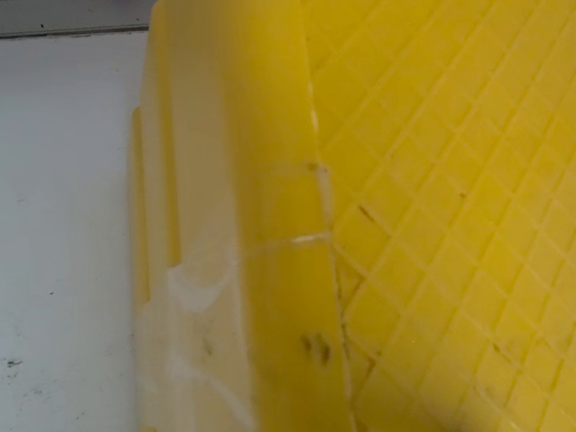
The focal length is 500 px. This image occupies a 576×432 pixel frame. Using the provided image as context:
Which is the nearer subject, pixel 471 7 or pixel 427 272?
pixel 427 272

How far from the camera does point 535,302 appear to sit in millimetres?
106

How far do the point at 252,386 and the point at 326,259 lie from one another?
0.83 inches

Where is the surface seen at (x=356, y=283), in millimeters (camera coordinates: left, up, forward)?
(-13, -12, 94)

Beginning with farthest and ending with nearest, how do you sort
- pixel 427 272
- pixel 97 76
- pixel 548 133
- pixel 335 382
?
pixel 97 76 → pixel 548 133 → pixel 427 272 → pixel 335 382

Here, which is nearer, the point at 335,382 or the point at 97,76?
the point at 335,382

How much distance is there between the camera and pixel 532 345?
103 millimetres

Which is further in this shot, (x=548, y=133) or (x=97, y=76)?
(x=97, y=76)

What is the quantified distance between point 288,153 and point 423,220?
0.04m

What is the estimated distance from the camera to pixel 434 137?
109 millimetres

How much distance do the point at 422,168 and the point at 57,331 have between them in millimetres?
232

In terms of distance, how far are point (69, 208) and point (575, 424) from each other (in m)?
0.27

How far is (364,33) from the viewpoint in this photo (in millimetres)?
109

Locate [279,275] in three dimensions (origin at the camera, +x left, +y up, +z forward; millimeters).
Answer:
(1, -9, 78)

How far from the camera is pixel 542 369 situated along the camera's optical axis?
0.10m

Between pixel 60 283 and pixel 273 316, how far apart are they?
0.771 feet

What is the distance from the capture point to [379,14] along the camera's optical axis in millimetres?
112

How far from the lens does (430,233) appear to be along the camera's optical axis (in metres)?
0.10

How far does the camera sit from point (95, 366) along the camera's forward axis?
0.28 meters

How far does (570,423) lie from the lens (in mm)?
101

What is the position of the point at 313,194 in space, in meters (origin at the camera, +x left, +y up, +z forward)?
(-0.005, 0.003, 0.083)

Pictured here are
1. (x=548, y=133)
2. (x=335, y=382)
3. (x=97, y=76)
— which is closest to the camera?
(x=335, y=382)
